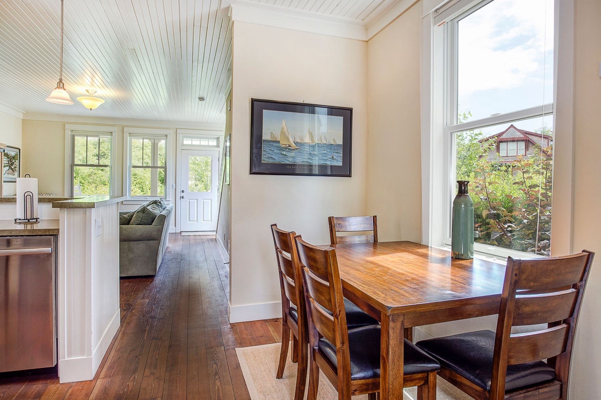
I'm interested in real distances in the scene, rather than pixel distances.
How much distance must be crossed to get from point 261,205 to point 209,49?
77.9 inches

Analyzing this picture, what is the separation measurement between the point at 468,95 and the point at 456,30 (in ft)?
1.54

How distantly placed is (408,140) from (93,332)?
2462 mm

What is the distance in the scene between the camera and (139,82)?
189 inches

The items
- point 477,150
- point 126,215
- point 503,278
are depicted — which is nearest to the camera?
point 503,278

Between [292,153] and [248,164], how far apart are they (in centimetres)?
40

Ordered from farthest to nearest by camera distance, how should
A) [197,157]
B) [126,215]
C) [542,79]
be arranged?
[197,157] > [126,215] > [542,79]

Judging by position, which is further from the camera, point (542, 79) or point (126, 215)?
point (126, 215)

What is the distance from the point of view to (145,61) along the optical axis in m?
4.03

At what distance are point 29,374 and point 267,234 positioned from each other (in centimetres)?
177

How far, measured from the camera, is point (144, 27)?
3154 mm

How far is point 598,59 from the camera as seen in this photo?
1.35 m

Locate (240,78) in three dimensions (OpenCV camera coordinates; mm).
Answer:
(-504, -1028, 2779)

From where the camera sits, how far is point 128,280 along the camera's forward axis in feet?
13.2

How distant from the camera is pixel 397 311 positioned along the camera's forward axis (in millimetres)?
1015

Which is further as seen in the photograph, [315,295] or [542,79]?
[542,79]

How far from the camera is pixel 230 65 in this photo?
4.04 m

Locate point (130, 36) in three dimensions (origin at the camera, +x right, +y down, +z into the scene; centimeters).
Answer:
(-172, -166, 335)

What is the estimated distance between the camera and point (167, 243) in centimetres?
559

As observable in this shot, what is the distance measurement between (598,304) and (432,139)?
128 cm

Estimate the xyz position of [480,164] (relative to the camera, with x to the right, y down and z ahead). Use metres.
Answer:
(1.10, -0.22, 2.03)

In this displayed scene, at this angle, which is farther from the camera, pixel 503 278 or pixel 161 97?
pixel 161 97

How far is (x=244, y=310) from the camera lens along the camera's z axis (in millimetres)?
2807
